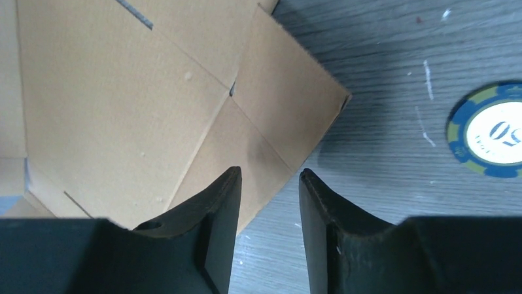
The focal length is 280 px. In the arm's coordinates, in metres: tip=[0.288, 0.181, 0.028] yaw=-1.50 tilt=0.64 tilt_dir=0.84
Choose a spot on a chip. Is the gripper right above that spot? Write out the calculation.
Chip: at (502, 122)
Spot straight below the gripper: (283, 159)
Error right in the image ≈ 0.094 m
Error up in the image ≈ 0.039 m
Image right, in the arm's axes = (cos(yaw), sin(yaw)) = (cos(-1.50), sin(-1.50)) = (0.071, -0.997)
Image up, in the arm's axes = (-sin(yaw), cos(yaw)) = (0.997, 0.071)
Move = error right × image right + error up × image up = 0.094 × (0.071, -0.997) + 0.039 × (0.997, 0.071) = (0.046, -0.091) m
Goal = tip + move = (0.288, 0.181) + (0.046, -0.091) = (0.334, 0.090) m
Distance to move = √(0.046² + (-0.091)²) = 0.102 m
Lined up (within 0.02 m)? 0.102 ≥ 0.02, so no
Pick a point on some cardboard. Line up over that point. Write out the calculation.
Cardboard: at (139, 128)
Spot straight below the gripper: (283, 159)
Error right in the image ≈ -0.116 m
Error up in the image ≈ -0.001 m
Image right, in the arm's axes = (cos(yaw), sin(yaw)) = (cos(-1.50), sin(-1.50)) = (0.071, -0.997)
Image up, in the arm's axes = (-sin(yaw), cos(yaw)) = (0.997, 0.071)
Move = error right × image right + error up × image up = -0.116 × (0.071, -0.997) + (-0.001) × (0.997, 0.071) = (-0.009, 0.116) m
Goal = tip + move = (0.288, 0.181) + (-0.009, 0.116) = (0.279, 0.297) m
Distance to move = √((-0.009)² + 0.116²) = 0.116 m
Lined up before the move (within 0.02 m)? 0.116 ≥ 0.02, so no
